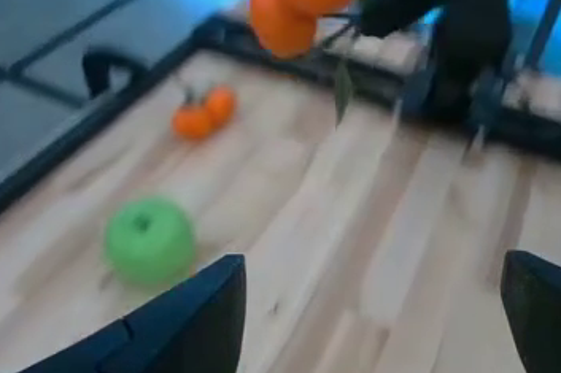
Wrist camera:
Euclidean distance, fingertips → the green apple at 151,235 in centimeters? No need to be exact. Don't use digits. Thirty-seven centimetres.
